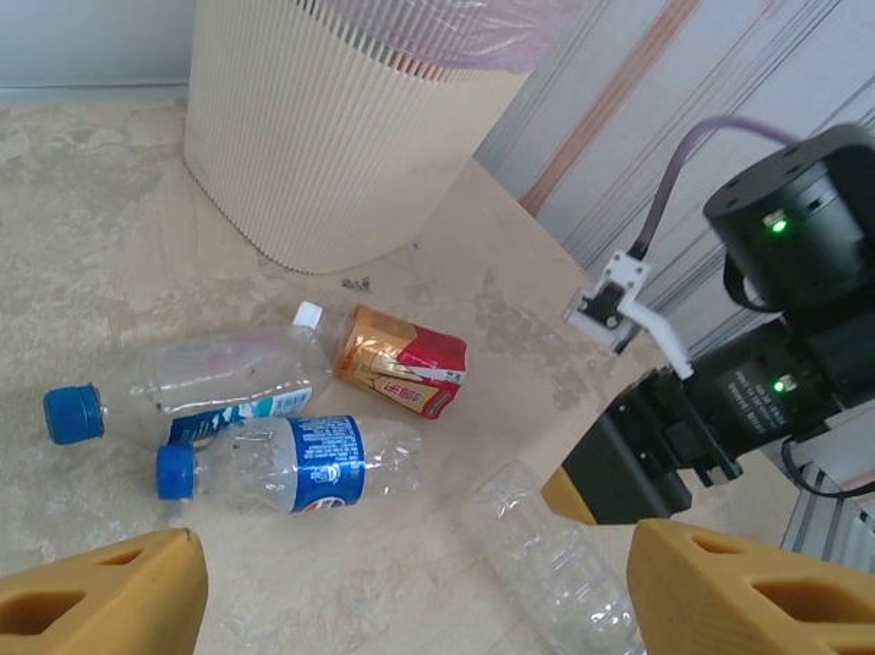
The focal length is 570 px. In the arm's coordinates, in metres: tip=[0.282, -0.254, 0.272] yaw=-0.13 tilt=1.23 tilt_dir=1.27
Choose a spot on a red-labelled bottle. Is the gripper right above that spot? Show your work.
Red-labelled bottle: at (406, 365)
Spot straight below the gripper: below the picture
Gap right in the picture ≈ 0.088 m
Gap up in the picture ≈ 0.221 m
Picture right, in the arm's axes = (cos(yaw), sin(yaw)) = (cos(-0.13), sin(-0.13)) = (0.992, -0.130)
Picture up, in the arm's axes = (-sin(yaw), cos(yaw)) = (0.130, 0.992)
Move = gap right · picture right + gap up · picture up = 0.088 · (0.992, -0.130) + 0.221 · (0.130, 0.992) = (0.116, 0.208) m
Goal = tip + move = (0.282, -0.254) + (0.116, 0.208) = (0.398, -0.046) m
Length of the move = √(0.116² + 0.208²) = 0.238 m
Lined up (within 0.02 m)? 0.238 ≥ 0.02, so no
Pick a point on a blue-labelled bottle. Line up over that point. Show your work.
Blue-labelled bottle: at (314, 465)
Spot straight below the gripper: below the picture
Gap right in the picture ≈ 0.031 m
Gap up in the picture ≈ 0.127 m
Picture right, in the arm's axes = (cos(yaw), sin(yaw)) = (cos(-0.13), sin(-0.13)) = (0.992, -0.130)
Picture up, in the arm's axes = (-sin(yaw), cos(yaw)) = (0.130, 0.992)
Move = gap right · picture right + gap up · picture up = 0.031 · (0.992, -0.130) + 0.127 · (0.130, 0.992) = (0.047, 0.122) m
Goal = tip + move = (0.282, -0.254) + (0.047, 0.122) = (0.329, -0.132) m
Length of the move = √(0.047² + 0.122²) = 0.131 m
Lined up before moving (within 0.02 m)? 0.131 ≥ 0.02, so no
